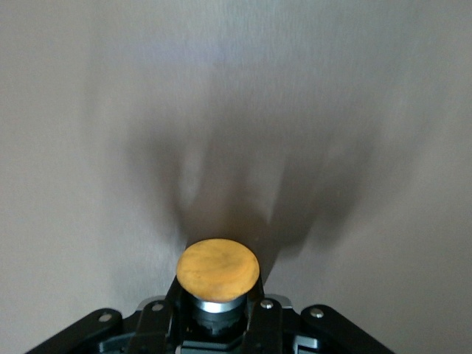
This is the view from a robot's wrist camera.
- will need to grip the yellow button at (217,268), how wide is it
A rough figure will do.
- Looks like 0.04 m.
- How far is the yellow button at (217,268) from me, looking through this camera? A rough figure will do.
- Estimated at 0.13 m.
